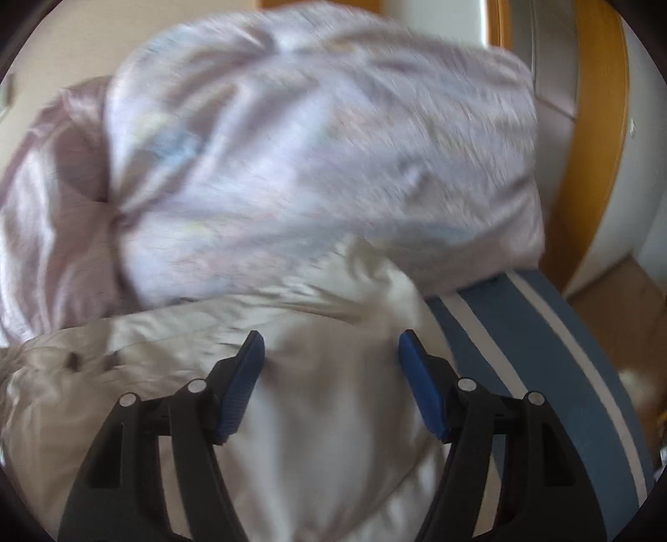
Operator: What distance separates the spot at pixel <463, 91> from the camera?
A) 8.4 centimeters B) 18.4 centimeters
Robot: B
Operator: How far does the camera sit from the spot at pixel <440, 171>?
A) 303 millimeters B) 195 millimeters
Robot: B
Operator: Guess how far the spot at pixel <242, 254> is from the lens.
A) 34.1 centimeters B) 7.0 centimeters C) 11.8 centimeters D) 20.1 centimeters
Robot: D
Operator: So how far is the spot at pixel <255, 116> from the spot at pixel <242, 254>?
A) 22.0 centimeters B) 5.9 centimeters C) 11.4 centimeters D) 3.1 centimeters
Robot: C
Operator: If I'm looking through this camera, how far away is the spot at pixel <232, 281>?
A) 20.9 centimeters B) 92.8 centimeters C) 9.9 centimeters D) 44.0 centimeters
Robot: A
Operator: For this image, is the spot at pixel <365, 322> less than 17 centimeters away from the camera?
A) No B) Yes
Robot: B
